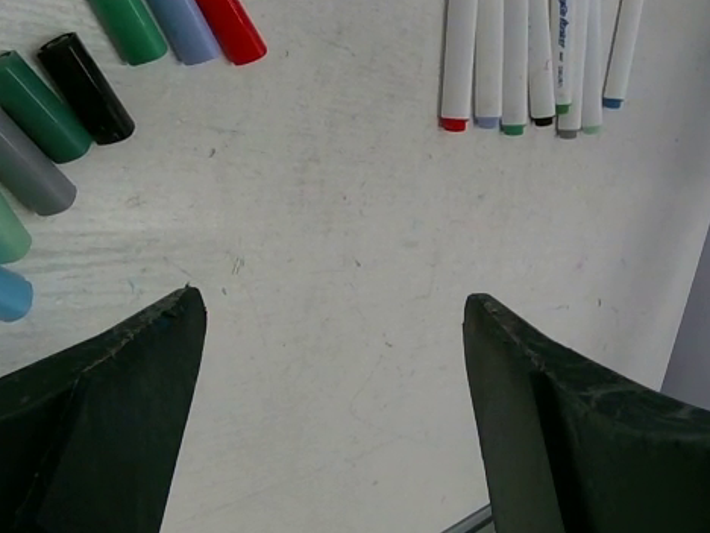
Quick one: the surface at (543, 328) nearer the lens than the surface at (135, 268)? no
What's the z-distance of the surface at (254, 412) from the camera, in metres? 0.257 m
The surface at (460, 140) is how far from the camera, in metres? 0.301 m
